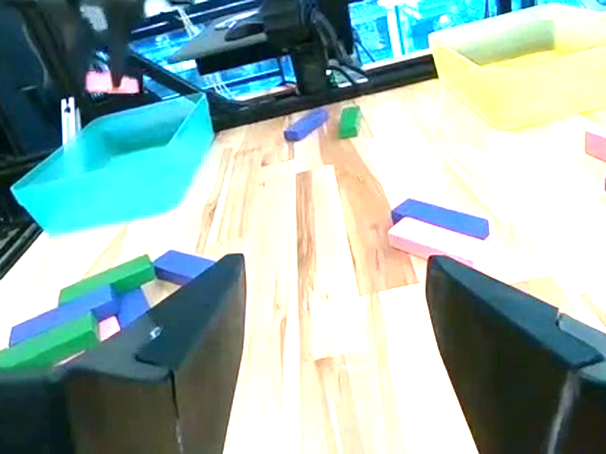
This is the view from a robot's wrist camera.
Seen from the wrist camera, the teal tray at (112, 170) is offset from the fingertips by 22 cm to the left.
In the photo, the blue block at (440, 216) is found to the right of the gripper.
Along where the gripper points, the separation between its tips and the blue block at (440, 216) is 24 cm.
